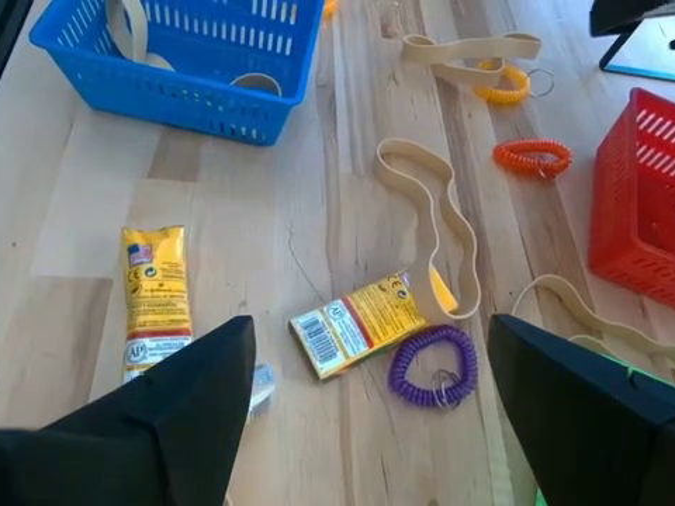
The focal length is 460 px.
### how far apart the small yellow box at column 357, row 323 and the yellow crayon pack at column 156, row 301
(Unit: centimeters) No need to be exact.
11

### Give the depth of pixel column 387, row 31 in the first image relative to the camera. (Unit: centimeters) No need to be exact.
41

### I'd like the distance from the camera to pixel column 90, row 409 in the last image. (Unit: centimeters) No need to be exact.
6

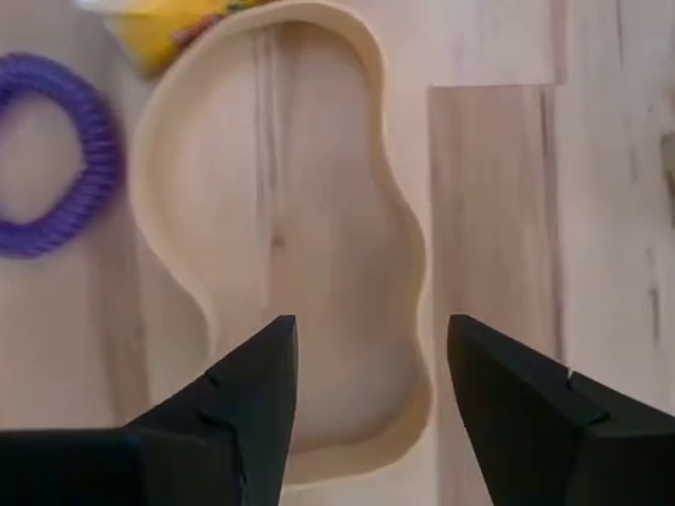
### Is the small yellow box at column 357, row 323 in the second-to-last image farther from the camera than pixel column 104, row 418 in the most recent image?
yes

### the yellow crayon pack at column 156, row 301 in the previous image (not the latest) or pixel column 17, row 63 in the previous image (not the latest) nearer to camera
yellow crayon pack at column 156, row 301 in the previous image (not the latest)

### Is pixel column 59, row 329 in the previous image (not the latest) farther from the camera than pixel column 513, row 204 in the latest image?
yes

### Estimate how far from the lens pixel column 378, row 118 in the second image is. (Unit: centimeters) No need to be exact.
14

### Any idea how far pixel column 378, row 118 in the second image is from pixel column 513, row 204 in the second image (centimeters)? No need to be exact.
5

